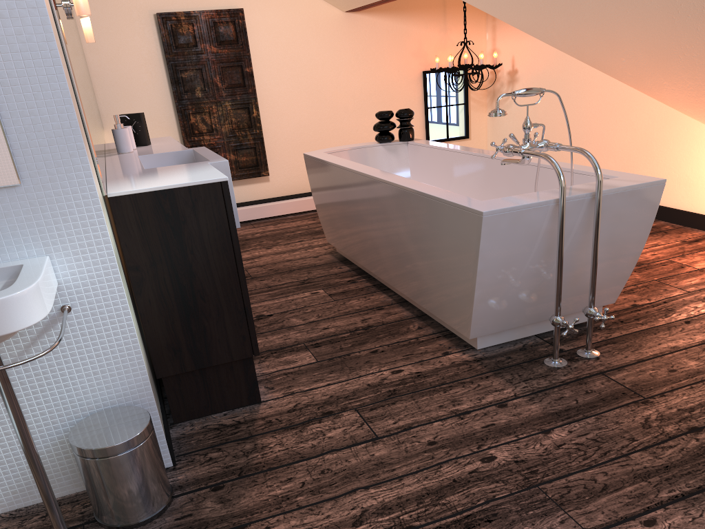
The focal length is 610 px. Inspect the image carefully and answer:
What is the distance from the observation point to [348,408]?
86.7 inches

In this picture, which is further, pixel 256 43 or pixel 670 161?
pixel 256 43

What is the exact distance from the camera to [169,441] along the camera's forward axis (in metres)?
1.93

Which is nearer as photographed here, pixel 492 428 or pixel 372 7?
pixel 492 428

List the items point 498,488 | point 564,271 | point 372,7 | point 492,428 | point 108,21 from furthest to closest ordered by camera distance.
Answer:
point 372,7 > point 108,21 > point 564,271 > point 492,428 > point 498,488

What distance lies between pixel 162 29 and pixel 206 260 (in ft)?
10.8

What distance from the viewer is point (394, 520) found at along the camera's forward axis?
5.46 ft

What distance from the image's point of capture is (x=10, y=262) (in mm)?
1550

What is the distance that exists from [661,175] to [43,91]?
3842mm

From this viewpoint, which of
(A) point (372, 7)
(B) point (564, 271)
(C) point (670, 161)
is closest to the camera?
(B) point (564, 271)

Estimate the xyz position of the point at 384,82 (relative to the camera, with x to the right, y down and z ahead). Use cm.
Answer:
(28, -182, 536)

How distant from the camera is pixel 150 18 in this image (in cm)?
457

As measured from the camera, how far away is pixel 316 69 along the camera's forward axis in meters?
5.12

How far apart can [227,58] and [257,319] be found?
2664 millimetres

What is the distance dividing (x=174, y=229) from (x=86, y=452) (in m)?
0.71

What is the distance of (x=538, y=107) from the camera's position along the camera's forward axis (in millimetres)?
5099

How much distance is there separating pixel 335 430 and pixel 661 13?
219 centimetres

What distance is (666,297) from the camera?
9.48ft

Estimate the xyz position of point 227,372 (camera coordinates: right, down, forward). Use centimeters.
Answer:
(-45, 30, 220)

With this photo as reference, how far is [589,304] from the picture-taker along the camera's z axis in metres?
2.33

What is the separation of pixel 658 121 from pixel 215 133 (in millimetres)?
3251

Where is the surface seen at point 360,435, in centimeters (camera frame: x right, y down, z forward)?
(3, 49, 204)

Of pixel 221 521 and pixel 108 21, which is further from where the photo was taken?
pixel 108 21
